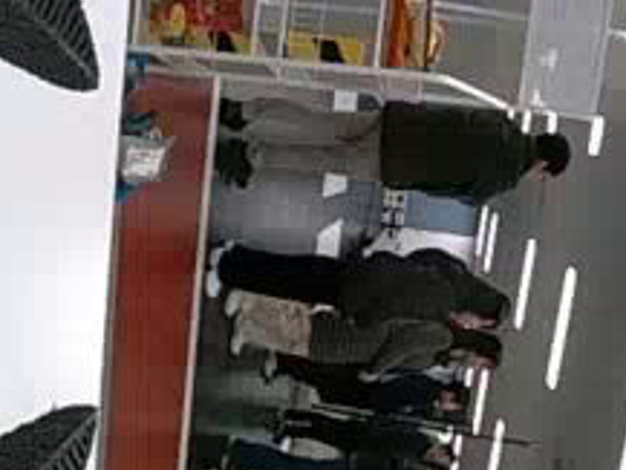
Need depth of the spot at pixel (226,142) from the camera. Use feet. Digits only.
Answer: 11.3
Need depth of the spot at pixel (212,457) from the camera. Use feet. Digits only.
Answer: 12.9
Need depth of the spot at pixel (523,318) from the camera. Use feet. Digits only.
Answer: 25.5
Need depth of the spot at pixel (546,347) from the camera. Use feet. Digits only.
Answer: 21.6
Need depth of the spot at pixel (538,454) from the camera. Use feet. Digits only.
Answer: 21.0
Need depth of the spot at pixel (171,70) from the camera. Use feet. Digits only.
Answer: 5.3
how far between the spot at pixel (523,318) and the spot at pixel (212,457)
Use feet. Digits only.
Answer: 16.6
